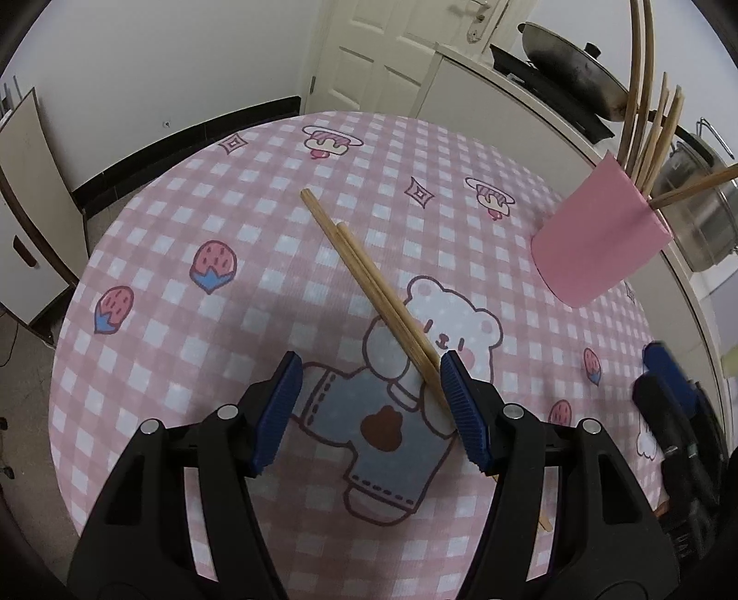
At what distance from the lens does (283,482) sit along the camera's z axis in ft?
0.311

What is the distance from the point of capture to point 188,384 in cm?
10.3

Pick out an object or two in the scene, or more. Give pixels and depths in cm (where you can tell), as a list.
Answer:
- cup (595, 236): 15.1 cm
- steel pot (701, 217)
- white door (397, 51): 86.1 cm
- tabletop (194, 259): 13.3 cm

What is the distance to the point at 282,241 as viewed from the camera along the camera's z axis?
0.503 ft

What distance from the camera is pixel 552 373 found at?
15.8cm

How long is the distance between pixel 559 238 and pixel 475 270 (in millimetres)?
78

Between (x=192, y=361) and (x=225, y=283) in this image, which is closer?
(x=192, y=361)

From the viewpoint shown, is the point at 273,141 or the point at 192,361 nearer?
the point at 192,361

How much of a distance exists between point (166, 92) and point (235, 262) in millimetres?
1331

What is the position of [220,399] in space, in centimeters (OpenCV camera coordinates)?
(-6.6, 5.0, 10.5)

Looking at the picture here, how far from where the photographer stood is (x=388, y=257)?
0.168m

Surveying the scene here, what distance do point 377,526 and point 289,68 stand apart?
1.695 m

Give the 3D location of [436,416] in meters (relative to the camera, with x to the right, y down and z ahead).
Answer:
(0.032, 0.064, 0.127)

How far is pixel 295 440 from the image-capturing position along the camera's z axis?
10.6 centimetres

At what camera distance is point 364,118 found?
0.826 ft

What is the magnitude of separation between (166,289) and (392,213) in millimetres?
146

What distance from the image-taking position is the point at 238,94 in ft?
3.545

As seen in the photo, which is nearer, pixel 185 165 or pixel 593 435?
pixel 593 435
